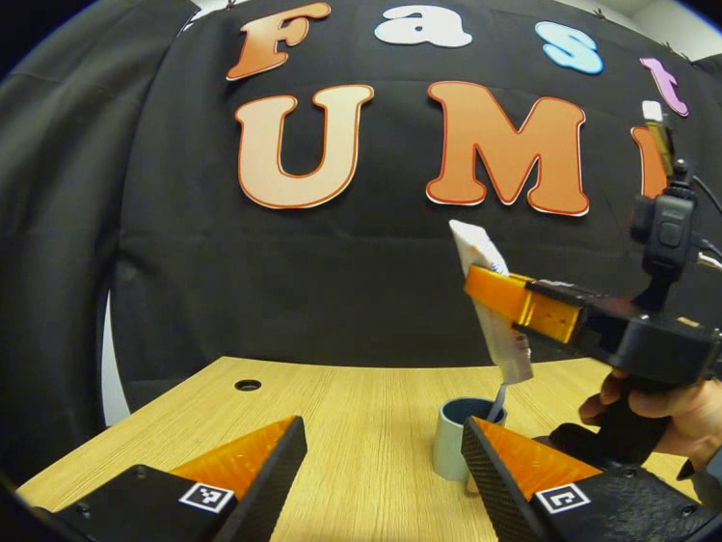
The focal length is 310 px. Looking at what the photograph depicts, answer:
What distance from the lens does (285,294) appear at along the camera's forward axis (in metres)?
0.700

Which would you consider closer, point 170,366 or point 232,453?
point 232,453

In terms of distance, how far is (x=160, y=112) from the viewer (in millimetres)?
629

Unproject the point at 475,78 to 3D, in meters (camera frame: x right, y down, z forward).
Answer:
(0.257, -0.526, 0.560)

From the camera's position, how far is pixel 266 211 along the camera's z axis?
26.46 inches

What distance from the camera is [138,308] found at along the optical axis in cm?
69.1

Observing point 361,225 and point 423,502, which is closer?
point 423,502

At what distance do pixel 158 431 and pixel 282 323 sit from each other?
0.415m

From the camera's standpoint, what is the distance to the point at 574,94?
1.744ft

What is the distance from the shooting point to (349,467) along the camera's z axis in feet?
1.076

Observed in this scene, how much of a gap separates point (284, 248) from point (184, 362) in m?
0.471

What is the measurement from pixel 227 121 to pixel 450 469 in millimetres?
906

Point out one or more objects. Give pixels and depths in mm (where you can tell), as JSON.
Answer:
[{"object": "pale blue cup", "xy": [454, 434], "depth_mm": 292}, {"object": "toothbrush", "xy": [497, 404], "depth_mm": 313}, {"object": "white toothpaste tube", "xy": [494, 318]}, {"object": "wooden bench", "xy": [347, 415], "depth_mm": 477}]

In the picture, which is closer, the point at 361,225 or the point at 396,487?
the point at 396,487

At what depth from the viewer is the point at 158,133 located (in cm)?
64.1

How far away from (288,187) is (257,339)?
42.4 cm

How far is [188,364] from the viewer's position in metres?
0.732

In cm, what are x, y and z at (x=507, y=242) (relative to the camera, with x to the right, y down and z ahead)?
(32.3, -7.5, 62.6)
